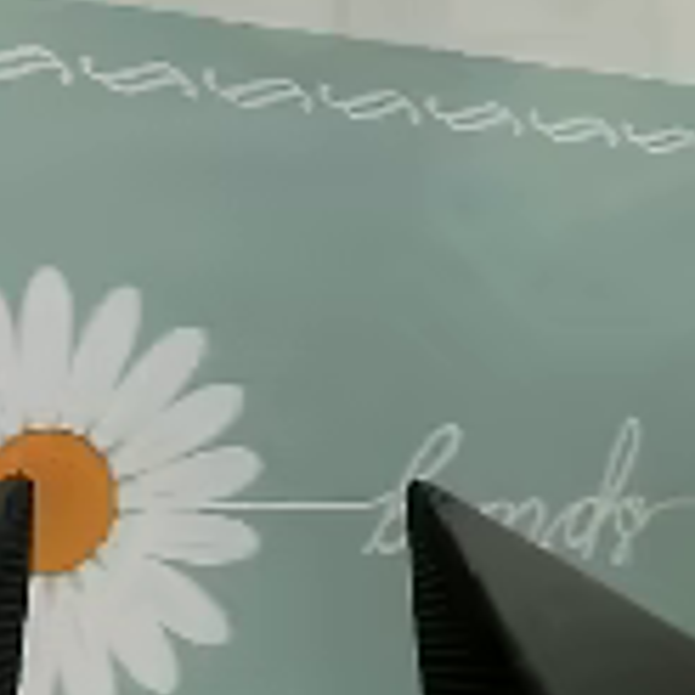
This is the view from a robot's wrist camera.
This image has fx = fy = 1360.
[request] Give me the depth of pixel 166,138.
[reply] 36 centimeters.
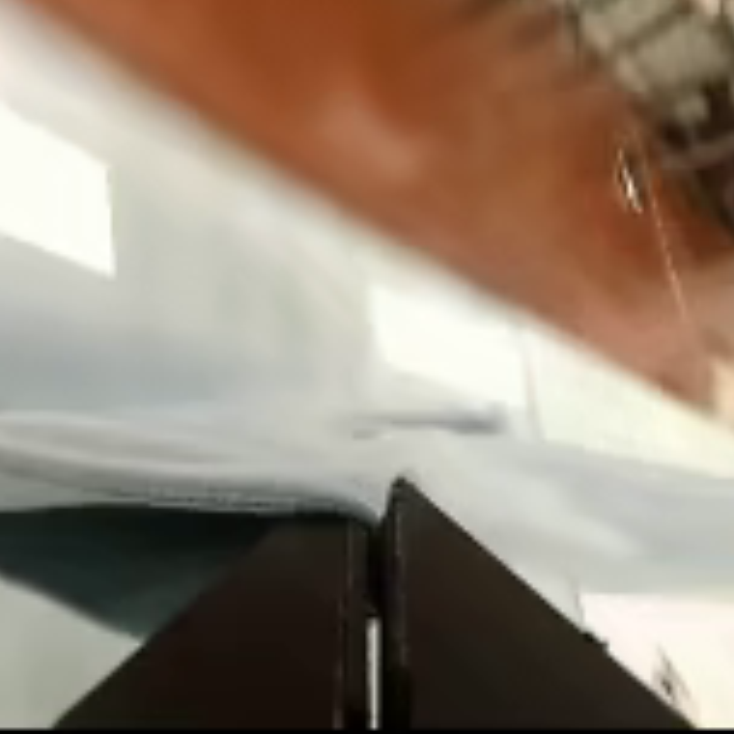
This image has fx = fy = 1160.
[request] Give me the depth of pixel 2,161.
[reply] 58 centimeters.
